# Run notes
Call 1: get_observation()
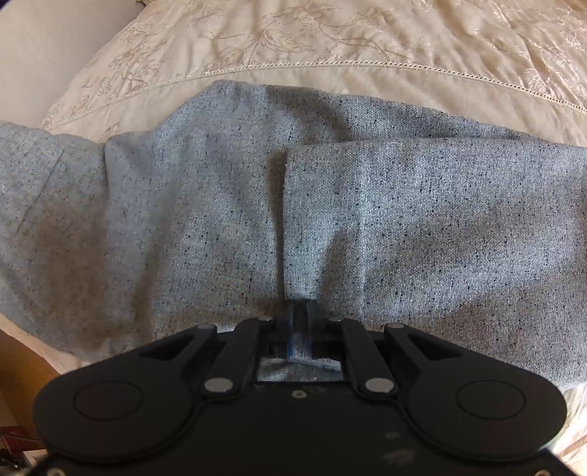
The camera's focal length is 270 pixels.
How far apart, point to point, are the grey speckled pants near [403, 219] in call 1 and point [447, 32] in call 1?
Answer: 0.240 m
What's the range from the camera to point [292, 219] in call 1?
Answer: 0.168 m
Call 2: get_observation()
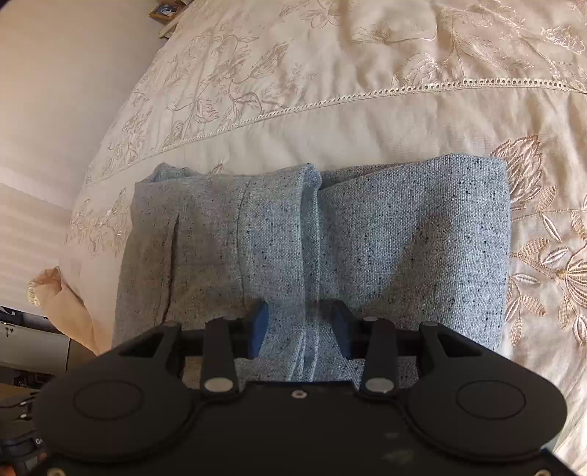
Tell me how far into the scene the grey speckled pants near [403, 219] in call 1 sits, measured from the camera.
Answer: 0.158 m
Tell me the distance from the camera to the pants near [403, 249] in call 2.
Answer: 0.137 m
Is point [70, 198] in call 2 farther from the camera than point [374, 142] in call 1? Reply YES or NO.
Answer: YES
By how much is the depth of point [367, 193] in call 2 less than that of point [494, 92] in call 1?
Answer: 0.024 m
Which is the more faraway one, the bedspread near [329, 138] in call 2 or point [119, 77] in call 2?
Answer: point [119, 77] in call 2
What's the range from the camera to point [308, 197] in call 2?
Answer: 0.153 m
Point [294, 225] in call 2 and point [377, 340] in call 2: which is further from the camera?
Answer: point [294, 225] in call 2
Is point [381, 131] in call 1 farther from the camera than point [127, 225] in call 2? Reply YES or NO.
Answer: NO
